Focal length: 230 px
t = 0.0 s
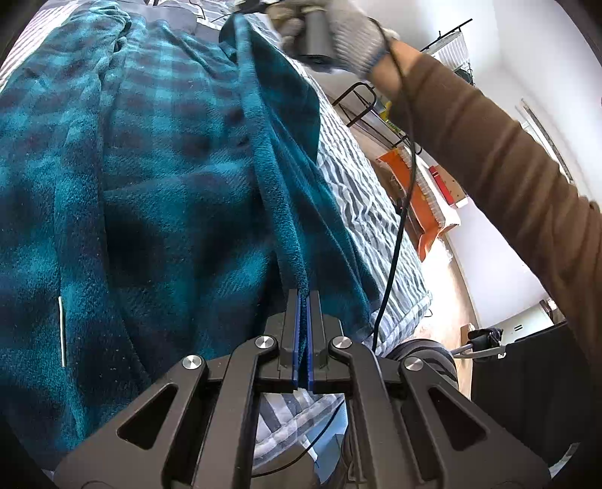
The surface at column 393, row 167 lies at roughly 175.3 cm from the camera.
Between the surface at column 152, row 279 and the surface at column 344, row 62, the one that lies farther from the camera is the surface at column 344, row 62.
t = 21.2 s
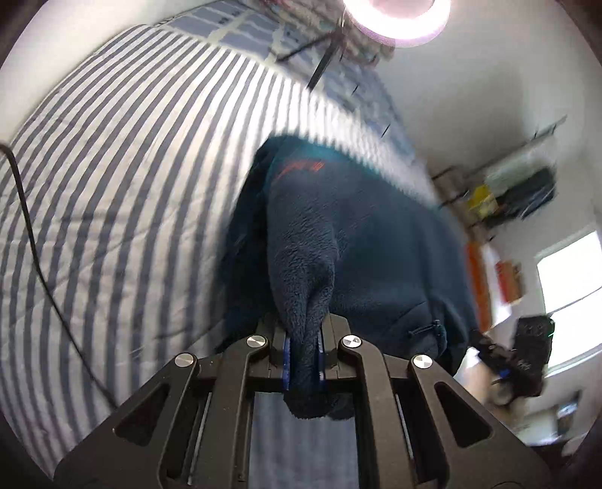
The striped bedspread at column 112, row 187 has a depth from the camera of 15.3 cm.
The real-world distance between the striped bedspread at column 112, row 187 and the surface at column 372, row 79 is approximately 146.0 cm.
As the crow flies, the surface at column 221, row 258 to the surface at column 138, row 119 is 18.6 cm.
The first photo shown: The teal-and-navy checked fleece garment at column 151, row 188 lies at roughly 12.1 cm from the camera.
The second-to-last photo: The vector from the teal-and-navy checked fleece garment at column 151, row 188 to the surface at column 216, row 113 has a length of 13.5 cm.
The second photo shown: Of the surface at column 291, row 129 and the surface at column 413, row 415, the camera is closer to the surface at column 413, row 415.
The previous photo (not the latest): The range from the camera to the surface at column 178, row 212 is 13.0 cm.
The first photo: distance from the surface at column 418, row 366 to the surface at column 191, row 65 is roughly 37.7 cm
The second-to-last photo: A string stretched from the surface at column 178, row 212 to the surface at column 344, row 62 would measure 22.1 cm.
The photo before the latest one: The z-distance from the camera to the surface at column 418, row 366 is 6.4 cm.
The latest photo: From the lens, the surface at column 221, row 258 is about 20.2 cm away.
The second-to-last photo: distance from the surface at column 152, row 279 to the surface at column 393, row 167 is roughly 194.5 cm
